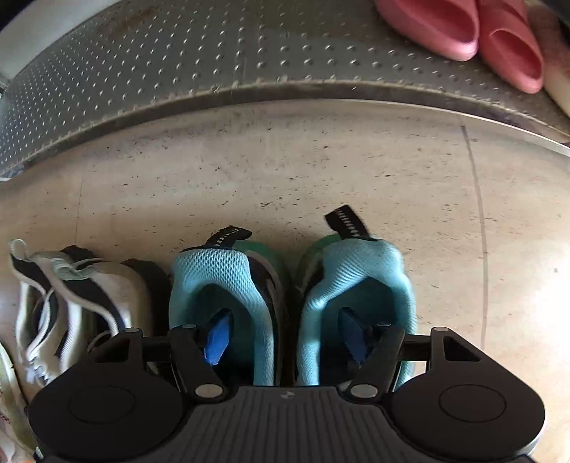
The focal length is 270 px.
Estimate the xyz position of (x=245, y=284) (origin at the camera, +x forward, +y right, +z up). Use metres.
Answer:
(0.132, -0.023, -0.018)

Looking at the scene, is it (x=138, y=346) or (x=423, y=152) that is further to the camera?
(x=423, y=152)

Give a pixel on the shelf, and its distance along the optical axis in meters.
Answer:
[177,71], 0.212 meters

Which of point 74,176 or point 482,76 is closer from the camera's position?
point 482,76

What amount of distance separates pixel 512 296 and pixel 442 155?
189 millimetres

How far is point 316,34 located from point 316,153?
0.134m

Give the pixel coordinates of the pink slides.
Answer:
[473,32]

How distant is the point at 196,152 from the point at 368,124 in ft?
0.612

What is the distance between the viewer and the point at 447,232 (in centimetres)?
24.0

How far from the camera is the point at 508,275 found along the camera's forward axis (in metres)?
0.233

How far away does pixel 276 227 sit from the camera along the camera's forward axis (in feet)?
0.820

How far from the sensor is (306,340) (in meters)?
0.140

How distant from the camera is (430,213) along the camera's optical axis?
243mm

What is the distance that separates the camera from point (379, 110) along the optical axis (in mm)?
250

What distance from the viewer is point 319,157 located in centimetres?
25.2

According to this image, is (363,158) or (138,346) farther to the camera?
(363,158)

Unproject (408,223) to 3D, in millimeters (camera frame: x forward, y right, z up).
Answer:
(243, 117, 26)

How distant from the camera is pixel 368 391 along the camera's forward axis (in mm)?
56

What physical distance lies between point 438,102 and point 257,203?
0.213m
